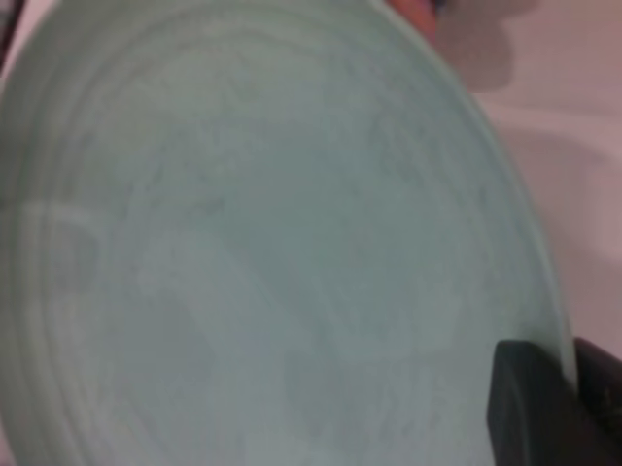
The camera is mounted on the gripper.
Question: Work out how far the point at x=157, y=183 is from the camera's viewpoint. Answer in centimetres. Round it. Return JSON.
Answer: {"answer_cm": 18}

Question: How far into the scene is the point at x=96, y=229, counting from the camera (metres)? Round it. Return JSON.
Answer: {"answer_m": 0.20}

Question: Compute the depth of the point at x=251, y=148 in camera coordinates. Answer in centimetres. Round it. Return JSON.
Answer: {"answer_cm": 17}

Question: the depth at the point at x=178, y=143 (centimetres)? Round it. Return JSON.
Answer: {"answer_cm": 18}

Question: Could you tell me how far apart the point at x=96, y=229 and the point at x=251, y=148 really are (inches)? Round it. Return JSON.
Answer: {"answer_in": 3}

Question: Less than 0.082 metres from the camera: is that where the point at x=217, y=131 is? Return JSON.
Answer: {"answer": false}

